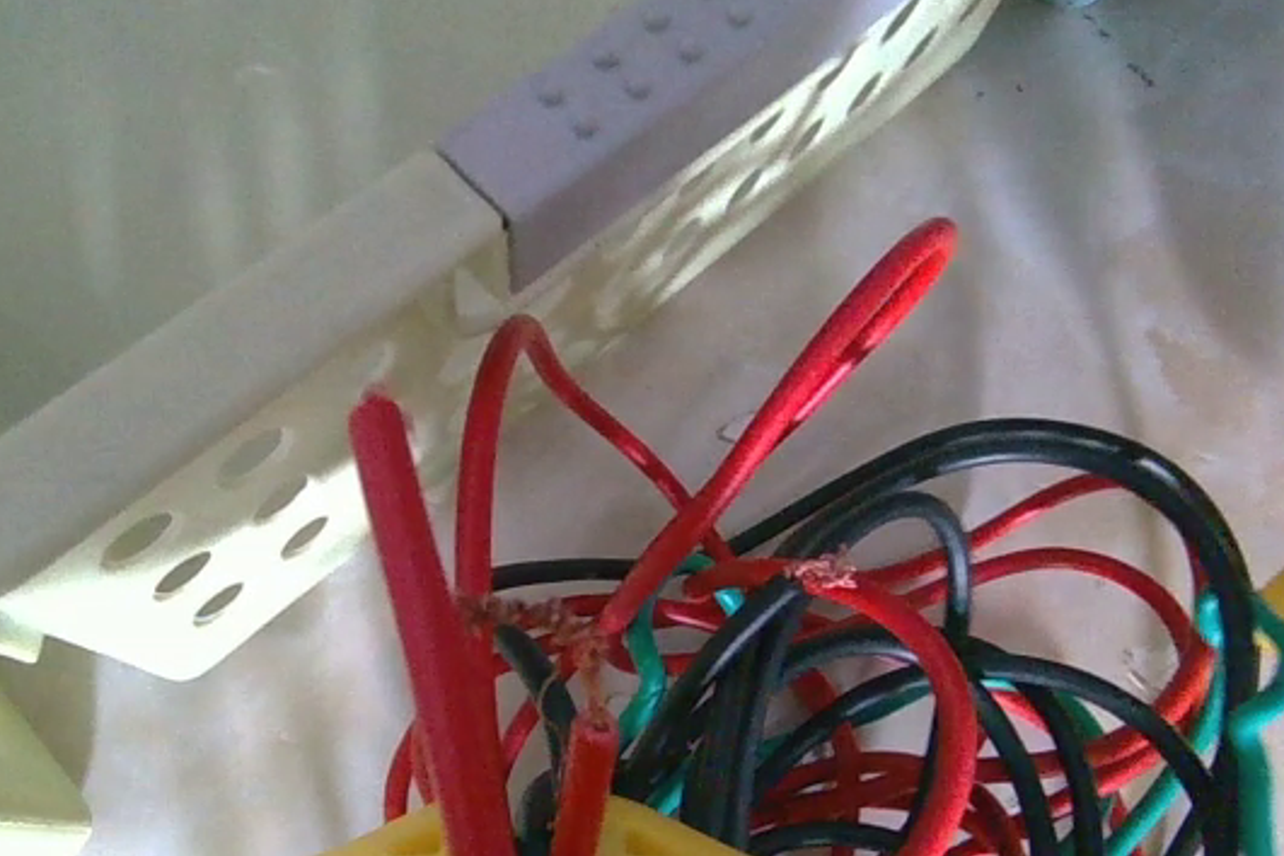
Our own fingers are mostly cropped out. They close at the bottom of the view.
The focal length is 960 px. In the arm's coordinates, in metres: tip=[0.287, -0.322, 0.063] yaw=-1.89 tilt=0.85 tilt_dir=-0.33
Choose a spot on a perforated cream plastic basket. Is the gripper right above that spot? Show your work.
Perforated cream plastic basket: at (61, 129)
Spot straight below the gripper: (533, 853)
Error right in the image ≈ -0.091 m
Error up in the image ≈ 0.133 m
Image right, in the arm's axes = (cos(yaw), sin(yaw)) = (cos(-1.89), sin(-1.89)) = (-0.314, -0.949)
Image up, in the arm's axes = (-sin(yaw), cos(yaw)) = (0.949, -0.314)
Move = error right * image right + error up * image up = -0.091 * (-0.314, -0.949) + 0.133 * (0.949, -0.314) = (0.155, 0.045) m
Target = tip + move = (0.287, -0.322) + (0.155, 0.045) = (0.442, -0.277) m
Distance to move = sqrt(0.155^2 + 0.045^2) = 0.161 m
Lined up (within 0.02 m)? 0.161 >= 0.02, so no
